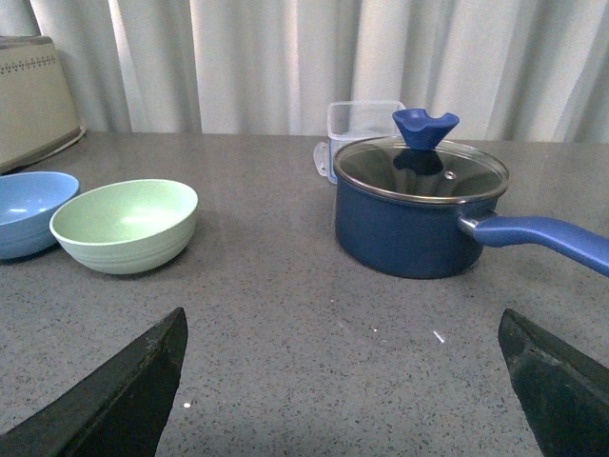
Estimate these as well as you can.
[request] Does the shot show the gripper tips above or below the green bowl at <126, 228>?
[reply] Below
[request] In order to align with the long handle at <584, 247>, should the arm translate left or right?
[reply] Right
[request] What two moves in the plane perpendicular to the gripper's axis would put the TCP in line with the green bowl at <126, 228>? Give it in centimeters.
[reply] 21.3 centimeters to the left and 14.1 centimeters down
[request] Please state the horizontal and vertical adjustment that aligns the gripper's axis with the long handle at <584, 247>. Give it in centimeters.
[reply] 17.4 centimeters to the right and 6.1 centimeters down
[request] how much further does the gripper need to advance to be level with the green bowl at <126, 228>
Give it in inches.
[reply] 11.8 inches
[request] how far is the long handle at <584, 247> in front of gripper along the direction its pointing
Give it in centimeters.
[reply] 13.3 centimeters
